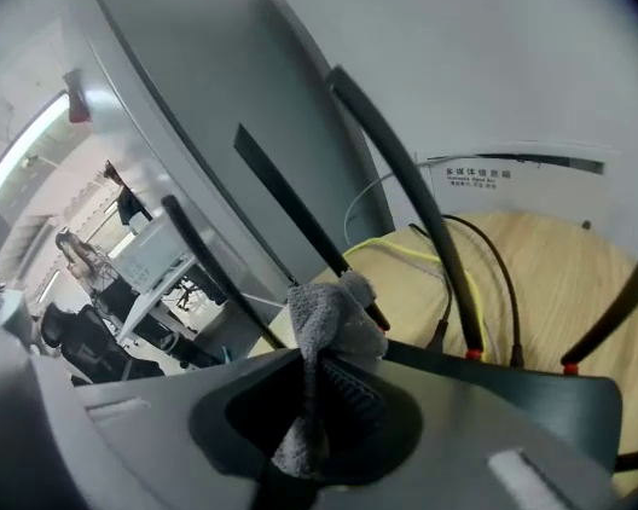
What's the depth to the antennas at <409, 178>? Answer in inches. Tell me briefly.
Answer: I'd estimate 2.6 inches.
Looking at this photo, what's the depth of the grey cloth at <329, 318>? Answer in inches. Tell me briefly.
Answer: Maybe 3.3 inches.
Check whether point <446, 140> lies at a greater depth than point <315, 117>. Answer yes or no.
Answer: No.
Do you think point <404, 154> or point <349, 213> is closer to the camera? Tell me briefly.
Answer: That's point <404, 154>.
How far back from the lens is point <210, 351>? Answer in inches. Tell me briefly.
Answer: Its depth is about 24.5 inches.
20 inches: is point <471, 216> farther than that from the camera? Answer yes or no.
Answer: No.
